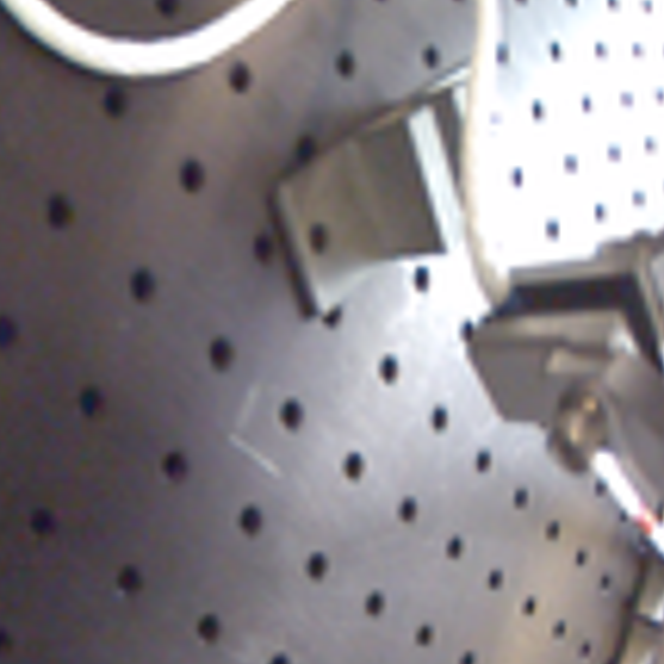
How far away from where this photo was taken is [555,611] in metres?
0.24

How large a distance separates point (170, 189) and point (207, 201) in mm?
10

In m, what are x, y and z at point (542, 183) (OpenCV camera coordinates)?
(0.079, -0.042, 0.234)

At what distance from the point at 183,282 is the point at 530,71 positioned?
0.15 metres

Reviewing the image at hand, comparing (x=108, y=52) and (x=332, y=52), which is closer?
(x=108, y=52)

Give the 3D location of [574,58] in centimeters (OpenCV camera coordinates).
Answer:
(9.9, -8.5, 24.7)

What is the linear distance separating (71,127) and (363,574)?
0.12 metres

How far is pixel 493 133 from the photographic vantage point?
0.22m

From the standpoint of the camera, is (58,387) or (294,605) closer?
(58,387)

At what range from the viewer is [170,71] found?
155mm

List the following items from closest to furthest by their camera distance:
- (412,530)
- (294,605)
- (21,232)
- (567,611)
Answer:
(21,232) < (294,605) < (412,530) < (567,611)

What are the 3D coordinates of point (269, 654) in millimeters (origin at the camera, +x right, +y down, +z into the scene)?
(-18, 67, 173)

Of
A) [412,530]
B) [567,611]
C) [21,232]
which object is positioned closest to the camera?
[21,232]

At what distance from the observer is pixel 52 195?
0.462ft

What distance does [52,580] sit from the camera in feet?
0.46

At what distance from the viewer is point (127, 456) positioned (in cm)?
15.1

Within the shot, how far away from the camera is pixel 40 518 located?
15.3 centimetres

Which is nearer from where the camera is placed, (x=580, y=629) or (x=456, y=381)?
(x=456, y=381)

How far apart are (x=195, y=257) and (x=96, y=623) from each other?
0.07 meters

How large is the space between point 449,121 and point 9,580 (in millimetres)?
145

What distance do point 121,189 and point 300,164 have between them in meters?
0.05

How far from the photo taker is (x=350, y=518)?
18.7cm

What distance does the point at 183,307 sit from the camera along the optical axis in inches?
6.24
